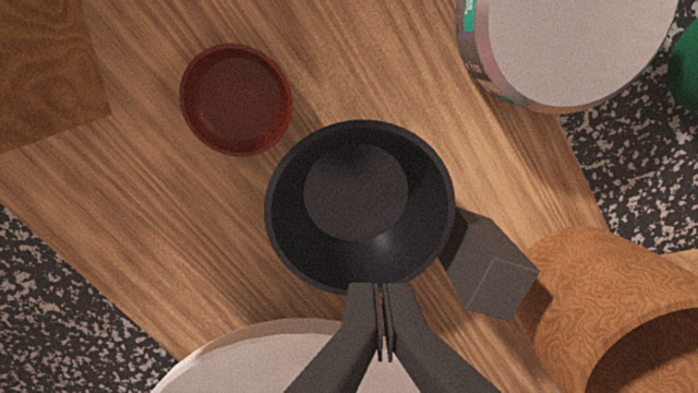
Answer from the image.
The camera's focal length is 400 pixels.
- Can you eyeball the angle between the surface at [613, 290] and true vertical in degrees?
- About 1 deg.
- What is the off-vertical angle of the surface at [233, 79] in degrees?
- About 90 deg.
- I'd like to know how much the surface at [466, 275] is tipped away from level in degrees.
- About 90 deg.
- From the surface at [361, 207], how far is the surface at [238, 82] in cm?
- About 9 centimetres.
